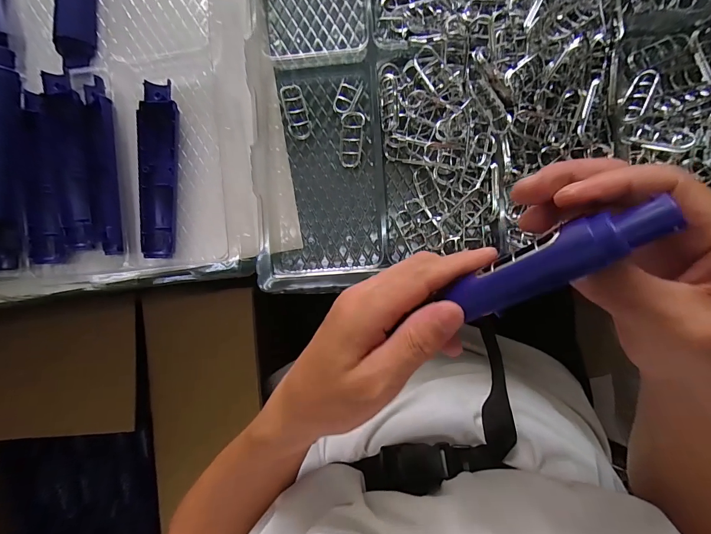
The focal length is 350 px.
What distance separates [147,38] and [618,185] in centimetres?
43.7

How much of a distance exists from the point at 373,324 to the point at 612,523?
0.665 feet

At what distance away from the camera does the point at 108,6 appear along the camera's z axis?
36.8 centimetres

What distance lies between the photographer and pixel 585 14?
29.7cm

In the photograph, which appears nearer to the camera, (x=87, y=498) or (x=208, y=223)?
(x=208, y=223)

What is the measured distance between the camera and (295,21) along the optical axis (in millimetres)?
352

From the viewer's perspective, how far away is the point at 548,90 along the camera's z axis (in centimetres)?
30.2

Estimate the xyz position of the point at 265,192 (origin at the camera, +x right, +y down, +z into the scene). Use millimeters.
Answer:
(-85, -71, 334)

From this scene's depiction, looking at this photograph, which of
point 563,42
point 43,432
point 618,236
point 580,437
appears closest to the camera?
point 618,236

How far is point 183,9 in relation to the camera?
0.354 meters

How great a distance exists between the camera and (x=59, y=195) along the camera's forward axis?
0.351 metres

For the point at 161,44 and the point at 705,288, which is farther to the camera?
the point at 161,44

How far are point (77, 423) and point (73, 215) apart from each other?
0.724 metres

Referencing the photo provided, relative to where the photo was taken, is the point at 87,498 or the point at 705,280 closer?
the point at 705,280

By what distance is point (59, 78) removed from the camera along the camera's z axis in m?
0.344

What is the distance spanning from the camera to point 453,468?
0.282m

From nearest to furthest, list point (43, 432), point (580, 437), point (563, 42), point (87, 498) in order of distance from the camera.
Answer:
point (563, 42), point (580, 437), point (87, 498), point (43, 432)

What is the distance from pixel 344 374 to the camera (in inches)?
7.72

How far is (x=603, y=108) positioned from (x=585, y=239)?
0.224m

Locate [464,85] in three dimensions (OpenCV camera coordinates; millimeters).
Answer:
(97, -161, 314)

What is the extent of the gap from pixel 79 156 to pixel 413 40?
1.108ft

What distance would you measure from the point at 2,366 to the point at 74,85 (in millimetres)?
591

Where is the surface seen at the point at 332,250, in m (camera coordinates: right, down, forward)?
(-0.022, -0.016, 0.340)
